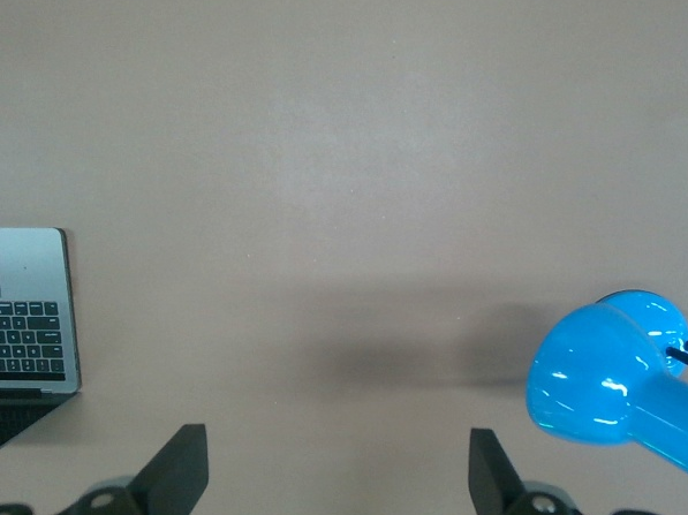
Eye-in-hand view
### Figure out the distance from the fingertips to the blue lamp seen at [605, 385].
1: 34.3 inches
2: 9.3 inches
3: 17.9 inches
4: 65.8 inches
2

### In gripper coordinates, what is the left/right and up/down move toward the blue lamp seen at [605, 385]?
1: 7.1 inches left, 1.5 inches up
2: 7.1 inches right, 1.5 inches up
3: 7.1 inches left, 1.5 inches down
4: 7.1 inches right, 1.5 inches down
4

